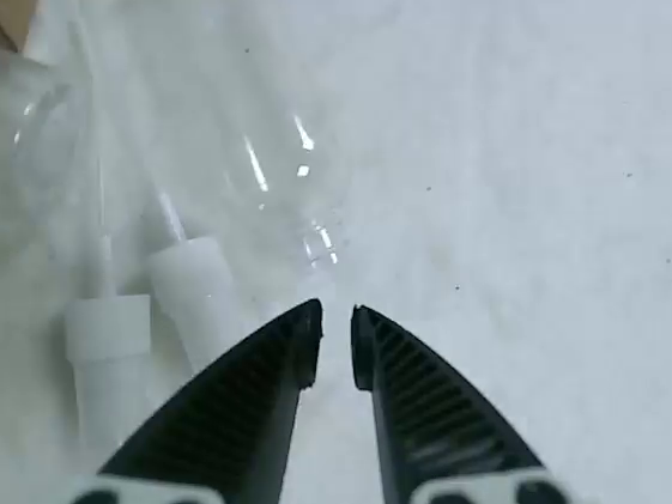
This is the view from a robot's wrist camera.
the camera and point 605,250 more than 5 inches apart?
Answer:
yes
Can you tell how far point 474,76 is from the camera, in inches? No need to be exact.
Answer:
8
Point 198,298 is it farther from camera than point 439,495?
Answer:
yes
